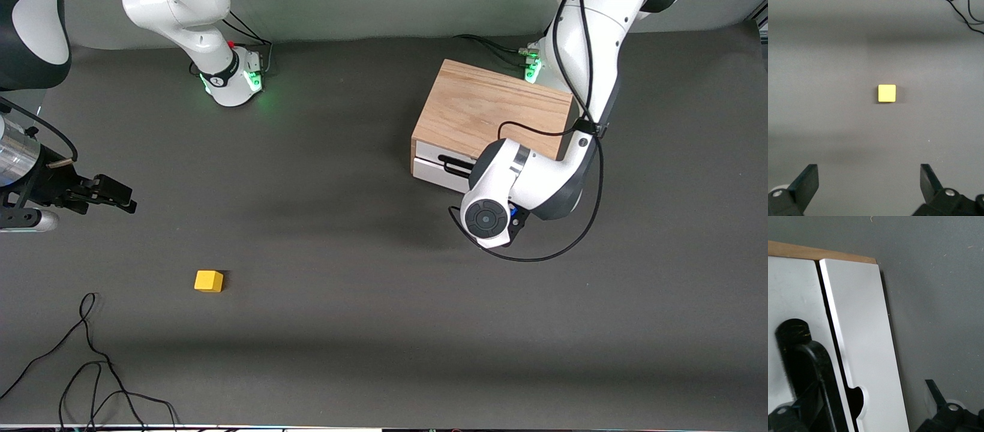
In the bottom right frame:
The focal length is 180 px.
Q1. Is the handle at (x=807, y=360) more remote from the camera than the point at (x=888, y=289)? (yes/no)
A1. no

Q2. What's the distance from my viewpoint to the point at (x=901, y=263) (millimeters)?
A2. 245

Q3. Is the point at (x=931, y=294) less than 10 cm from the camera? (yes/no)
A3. no

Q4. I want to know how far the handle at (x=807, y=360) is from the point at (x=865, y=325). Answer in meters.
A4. 0.087

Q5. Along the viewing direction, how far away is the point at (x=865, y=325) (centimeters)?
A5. 21.4

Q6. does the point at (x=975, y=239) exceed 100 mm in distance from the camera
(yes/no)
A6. yes

